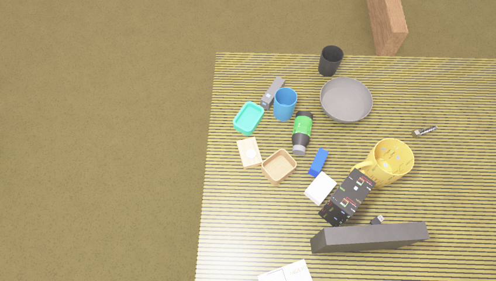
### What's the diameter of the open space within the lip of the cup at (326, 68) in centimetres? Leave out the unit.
5

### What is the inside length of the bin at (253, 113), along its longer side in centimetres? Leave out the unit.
7

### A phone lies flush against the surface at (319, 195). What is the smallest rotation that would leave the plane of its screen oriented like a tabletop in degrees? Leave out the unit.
0

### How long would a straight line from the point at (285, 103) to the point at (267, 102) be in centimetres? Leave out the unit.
6

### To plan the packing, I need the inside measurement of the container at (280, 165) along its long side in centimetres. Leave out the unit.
6

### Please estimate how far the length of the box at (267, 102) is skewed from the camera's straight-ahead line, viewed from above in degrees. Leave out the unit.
31

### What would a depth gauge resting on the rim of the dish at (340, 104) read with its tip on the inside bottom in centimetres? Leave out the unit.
3

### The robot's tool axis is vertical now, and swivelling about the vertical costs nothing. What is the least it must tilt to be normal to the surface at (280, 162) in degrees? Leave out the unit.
0

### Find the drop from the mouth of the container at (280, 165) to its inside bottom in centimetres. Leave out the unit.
3

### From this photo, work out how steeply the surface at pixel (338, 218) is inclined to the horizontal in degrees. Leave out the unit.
90

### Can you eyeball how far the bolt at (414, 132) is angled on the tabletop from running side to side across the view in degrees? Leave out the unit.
18

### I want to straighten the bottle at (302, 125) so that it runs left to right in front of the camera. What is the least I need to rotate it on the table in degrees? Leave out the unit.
78

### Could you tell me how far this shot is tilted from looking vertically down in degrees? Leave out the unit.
26

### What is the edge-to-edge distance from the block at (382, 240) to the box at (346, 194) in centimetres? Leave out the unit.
2

